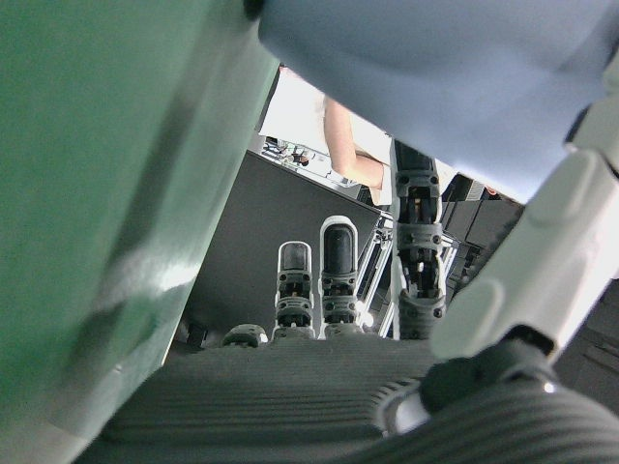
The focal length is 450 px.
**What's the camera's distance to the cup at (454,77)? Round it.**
Roughly 11 cm.

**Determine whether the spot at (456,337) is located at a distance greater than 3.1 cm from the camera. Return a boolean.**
true

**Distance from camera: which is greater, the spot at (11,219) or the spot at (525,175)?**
The more distant is the spot at (525,175).

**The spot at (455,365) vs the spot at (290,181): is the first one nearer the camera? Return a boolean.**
true

